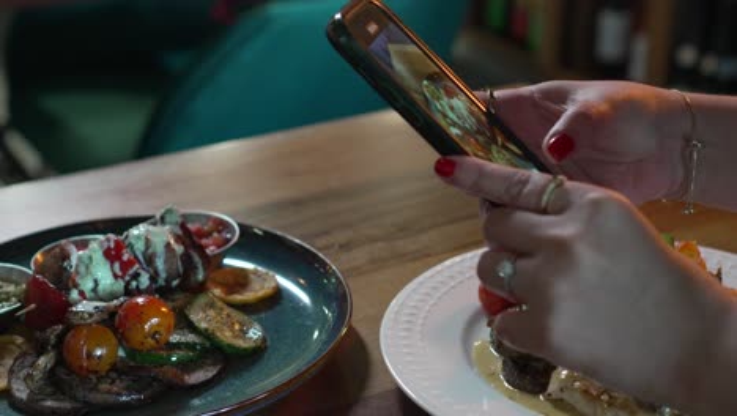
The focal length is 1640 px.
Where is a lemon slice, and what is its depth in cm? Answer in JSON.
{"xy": [241, 284], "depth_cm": 98.2}
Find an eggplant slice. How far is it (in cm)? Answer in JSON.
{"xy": [109, 388], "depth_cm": 85.9}
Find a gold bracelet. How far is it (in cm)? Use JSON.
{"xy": [690, 158], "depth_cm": 97.6}
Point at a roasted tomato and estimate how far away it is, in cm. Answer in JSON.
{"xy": [145, 322], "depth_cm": 87.6}
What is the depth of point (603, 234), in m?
0.762
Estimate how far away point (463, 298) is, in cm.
95.8
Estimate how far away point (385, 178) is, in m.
1.170
